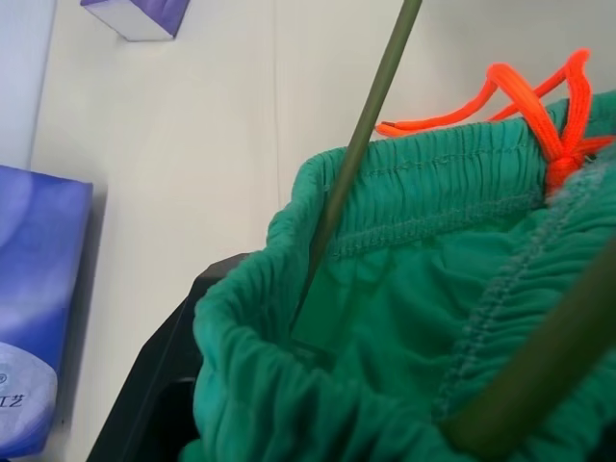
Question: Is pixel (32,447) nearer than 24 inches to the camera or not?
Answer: Yes.

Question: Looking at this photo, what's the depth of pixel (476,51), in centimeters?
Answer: 22.7 centimeters.

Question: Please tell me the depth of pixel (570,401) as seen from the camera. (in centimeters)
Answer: 7.1 centimeters.

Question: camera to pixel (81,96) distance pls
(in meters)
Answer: 0.457 meters.

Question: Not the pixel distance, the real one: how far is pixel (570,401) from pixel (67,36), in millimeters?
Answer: 652 millimeters.

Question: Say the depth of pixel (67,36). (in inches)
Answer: 20.1 inches.

